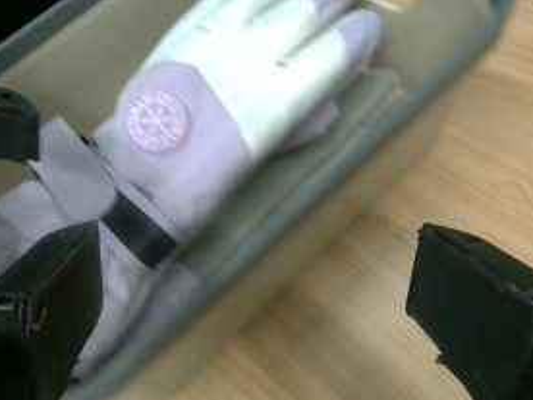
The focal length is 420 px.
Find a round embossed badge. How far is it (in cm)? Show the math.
Position in the image: (155, 113)
Edge pixels: (126, 121), (188, 121)
Apparent span = 188 − 126 = 62 px
Actual span ≈ 2.9 cm
Depth = focal length × actual span / apparent span = 420 × 2.9 / 62 = 19.6 cm
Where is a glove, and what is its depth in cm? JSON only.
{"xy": [255, 58], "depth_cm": 19.6}
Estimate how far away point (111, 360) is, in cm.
16.7
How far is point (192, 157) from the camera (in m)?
0.19
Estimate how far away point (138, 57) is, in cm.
27.7
